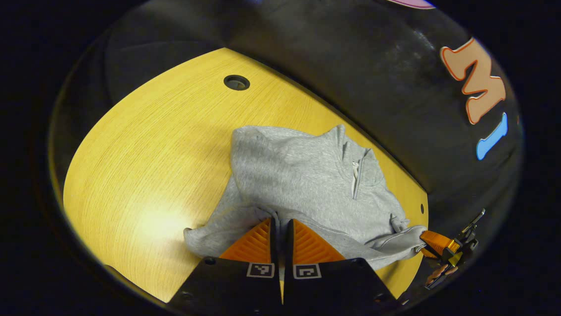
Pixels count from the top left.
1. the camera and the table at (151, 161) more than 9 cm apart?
Yes.
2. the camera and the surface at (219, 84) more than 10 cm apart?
Yes.
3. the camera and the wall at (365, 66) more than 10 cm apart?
Yes.
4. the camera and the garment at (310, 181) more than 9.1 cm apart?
Yes.
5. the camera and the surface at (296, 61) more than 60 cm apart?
No.
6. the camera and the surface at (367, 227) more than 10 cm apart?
Yes.
